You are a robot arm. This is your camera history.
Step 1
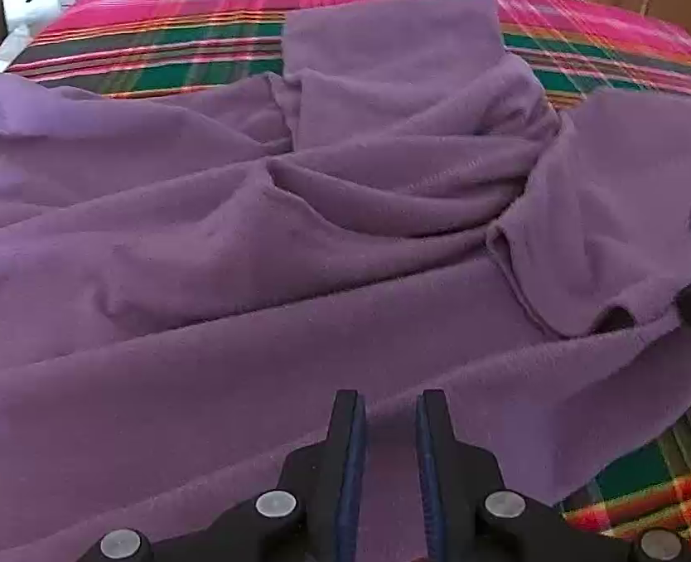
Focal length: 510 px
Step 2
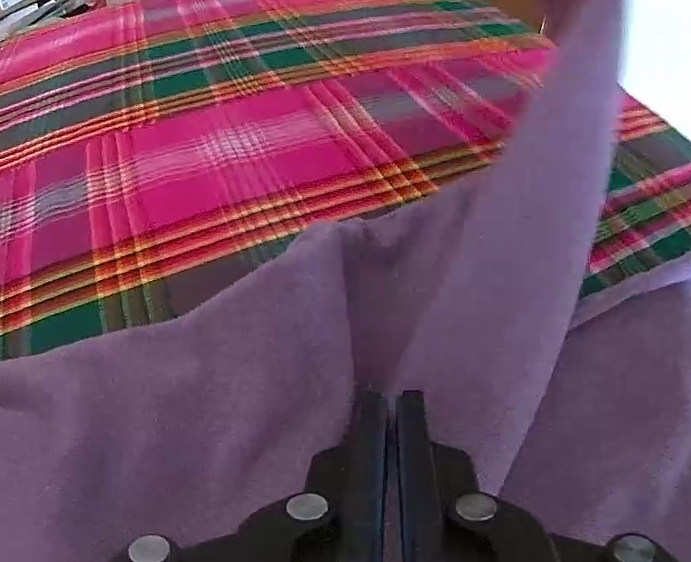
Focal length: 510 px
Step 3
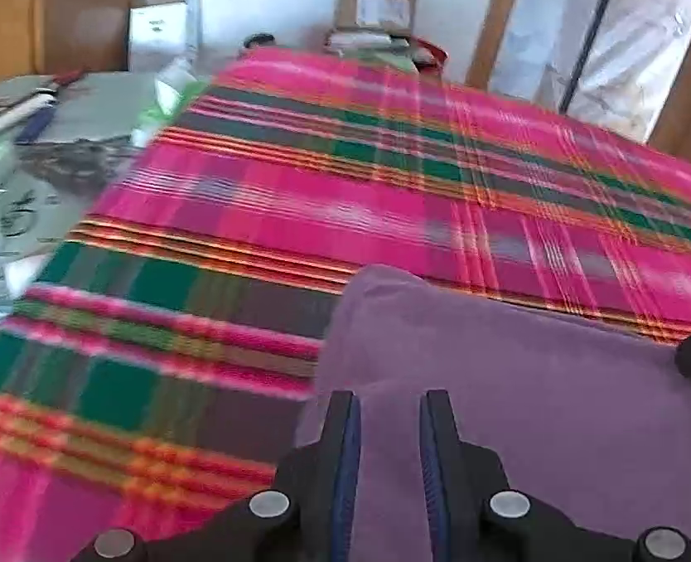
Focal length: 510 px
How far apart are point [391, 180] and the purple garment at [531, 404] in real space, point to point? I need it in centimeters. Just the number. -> 24.3
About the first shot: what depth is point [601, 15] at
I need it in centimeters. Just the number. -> 49.2
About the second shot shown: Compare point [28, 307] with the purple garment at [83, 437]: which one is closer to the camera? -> purple garment at [83, 437]
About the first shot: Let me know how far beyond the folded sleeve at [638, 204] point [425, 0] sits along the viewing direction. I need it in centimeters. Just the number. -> 10.6
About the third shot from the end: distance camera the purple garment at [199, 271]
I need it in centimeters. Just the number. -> 17.4
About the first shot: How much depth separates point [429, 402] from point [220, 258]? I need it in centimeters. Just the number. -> 6.0
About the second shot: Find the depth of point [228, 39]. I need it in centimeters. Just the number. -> 38.1
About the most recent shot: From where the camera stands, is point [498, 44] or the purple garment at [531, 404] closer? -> purple garment at [531, 404]
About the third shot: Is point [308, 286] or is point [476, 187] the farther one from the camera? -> point [476, 187]
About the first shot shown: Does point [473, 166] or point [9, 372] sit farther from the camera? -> point [473, 166]
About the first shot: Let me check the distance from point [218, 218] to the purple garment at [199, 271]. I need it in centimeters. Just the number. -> 2.3
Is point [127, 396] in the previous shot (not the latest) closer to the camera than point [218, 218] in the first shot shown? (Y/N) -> Y
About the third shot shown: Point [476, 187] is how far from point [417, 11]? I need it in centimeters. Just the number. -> 103.7
